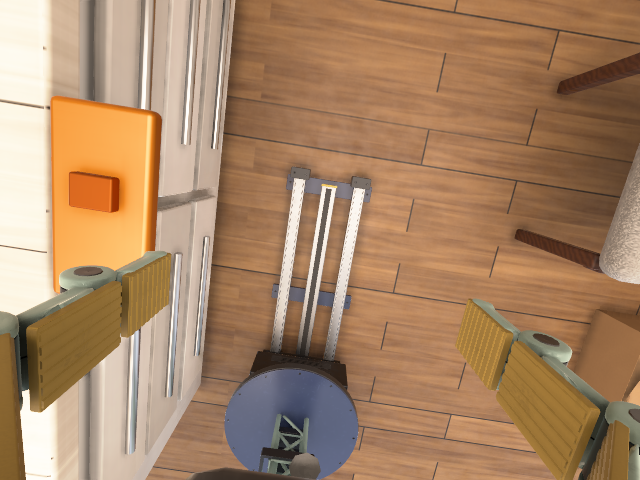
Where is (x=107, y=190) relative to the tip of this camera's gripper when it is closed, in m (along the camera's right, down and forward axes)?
(-0.236, -0.092, 0.174)

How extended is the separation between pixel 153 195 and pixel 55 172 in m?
0.11

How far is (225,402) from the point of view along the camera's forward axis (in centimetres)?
150.6

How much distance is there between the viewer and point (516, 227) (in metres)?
1.31

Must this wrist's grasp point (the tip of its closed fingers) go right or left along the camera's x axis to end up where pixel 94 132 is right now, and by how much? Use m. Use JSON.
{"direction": "left", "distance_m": 0.253}

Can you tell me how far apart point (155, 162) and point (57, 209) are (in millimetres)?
131

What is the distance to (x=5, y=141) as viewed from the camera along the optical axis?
0.41 meters

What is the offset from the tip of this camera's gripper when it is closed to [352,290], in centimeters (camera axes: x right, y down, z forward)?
(13.5, 17.1, 117.9)

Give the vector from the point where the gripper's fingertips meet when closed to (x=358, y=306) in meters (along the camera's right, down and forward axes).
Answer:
(0.162, 0.240, 1.193)

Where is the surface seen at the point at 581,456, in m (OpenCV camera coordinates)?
(0.090, 0.074, 0.115)

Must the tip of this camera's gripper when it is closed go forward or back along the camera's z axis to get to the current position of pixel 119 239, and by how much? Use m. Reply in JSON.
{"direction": "forward", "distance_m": 0.202}

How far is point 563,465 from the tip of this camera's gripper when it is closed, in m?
0.13

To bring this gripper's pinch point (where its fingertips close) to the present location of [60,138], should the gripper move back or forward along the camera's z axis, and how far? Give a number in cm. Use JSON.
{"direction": "forward", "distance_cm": 17.8}

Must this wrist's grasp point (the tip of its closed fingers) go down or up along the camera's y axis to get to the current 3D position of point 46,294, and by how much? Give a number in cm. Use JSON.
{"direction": "down", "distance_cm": 3.7}

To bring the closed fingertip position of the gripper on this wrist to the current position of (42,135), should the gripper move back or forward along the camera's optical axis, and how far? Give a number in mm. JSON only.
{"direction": "forward", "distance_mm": 204}

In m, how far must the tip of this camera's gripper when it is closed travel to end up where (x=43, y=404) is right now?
0.13

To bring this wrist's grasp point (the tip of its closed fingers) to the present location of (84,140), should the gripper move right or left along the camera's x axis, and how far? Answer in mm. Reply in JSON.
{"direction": "left", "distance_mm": 265}

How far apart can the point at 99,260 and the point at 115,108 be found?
0.18 meters

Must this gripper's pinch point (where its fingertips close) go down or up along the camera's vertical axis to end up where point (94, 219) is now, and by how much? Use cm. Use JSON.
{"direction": "up", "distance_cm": 6.1}

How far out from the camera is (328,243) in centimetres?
134.0
